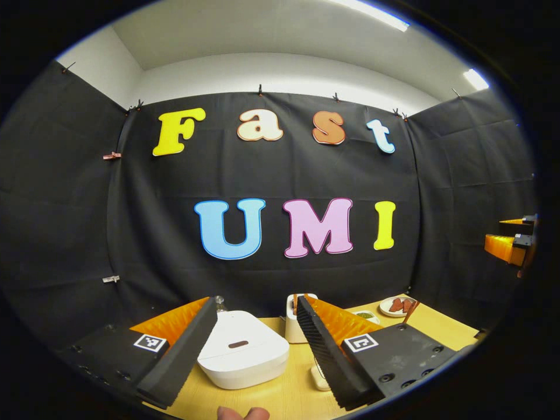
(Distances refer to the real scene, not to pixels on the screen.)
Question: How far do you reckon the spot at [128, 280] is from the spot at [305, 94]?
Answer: 154.7 cm

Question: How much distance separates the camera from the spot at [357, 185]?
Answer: 89.5 cm

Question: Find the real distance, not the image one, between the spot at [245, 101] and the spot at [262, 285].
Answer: 110.6 cm

